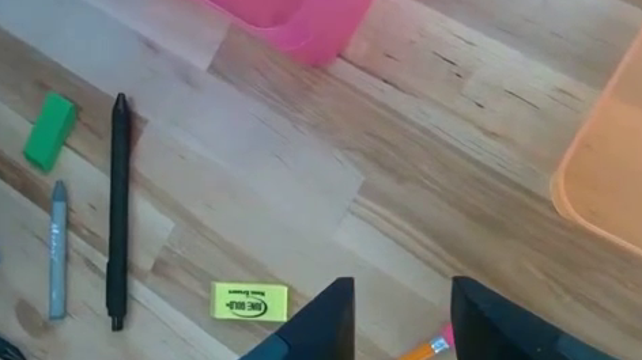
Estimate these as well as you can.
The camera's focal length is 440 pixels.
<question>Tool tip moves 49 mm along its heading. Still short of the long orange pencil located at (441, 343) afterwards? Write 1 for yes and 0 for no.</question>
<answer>1</answer>
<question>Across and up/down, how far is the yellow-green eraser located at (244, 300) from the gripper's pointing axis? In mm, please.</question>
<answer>81 mm to the left; 75 mm down</answer>
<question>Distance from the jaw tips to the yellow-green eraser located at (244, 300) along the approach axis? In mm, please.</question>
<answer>122 mm</answer>
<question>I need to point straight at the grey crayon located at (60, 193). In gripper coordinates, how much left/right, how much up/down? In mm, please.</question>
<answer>207 mm to the left; 27 mm down</answer>
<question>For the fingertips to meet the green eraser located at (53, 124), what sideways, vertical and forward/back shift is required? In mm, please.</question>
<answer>212 mm to the left; 15 mm up; 187 mm forward</answer>
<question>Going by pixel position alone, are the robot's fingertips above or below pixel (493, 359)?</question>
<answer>Above</answer>
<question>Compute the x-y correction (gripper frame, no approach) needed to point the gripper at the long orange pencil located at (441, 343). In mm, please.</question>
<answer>28 mm to the right; 85 mm down</answer>
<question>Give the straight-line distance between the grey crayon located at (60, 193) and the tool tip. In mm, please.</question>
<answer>270 mm</answer>
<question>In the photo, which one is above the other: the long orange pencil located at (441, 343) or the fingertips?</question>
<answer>The fingertips</answer>
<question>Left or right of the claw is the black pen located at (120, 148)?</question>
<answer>Left</answer>
